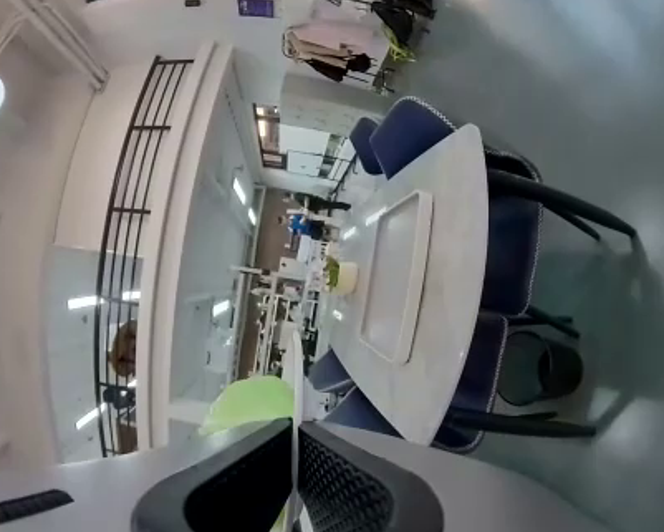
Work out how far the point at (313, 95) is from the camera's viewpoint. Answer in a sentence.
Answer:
It's about 3.79 m away.
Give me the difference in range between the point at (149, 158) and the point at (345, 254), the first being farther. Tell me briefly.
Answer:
About 1.67 m.
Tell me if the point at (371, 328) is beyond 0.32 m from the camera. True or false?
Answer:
true
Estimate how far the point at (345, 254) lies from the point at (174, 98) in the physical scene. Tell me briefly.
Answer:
roughly 3.94 m
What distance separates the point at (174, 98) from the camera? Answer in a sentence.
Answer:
The depth is 3.11 m.
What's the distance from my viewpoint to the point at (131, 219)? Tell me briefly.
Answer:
About 2.91 m.
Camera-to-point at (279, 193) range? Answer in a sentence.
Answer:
The camera is 6.68 m from the point at (279, 193).
